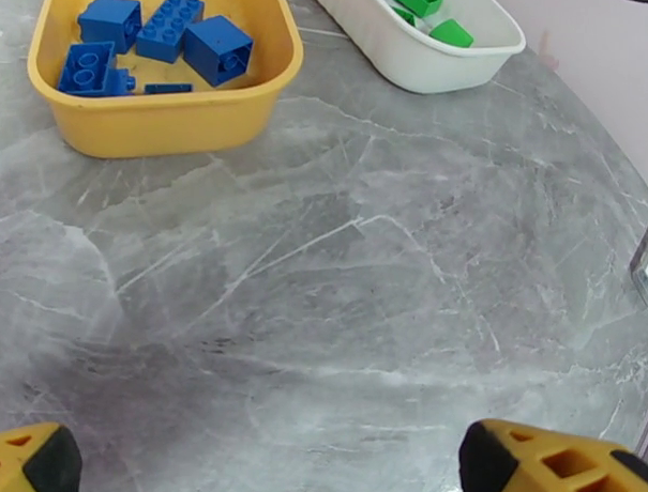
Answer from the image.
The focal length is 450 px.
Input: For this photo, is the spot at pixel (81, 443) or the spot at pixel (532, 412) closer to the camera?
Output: spot at pixel (81, 443)
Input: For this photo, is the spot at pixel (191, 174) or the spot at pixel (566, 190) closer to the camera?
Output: spot at pixel (191, 174)
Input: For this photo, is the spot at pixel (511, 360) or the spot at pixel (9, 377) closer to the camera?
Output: spot at pixel (9, 377)
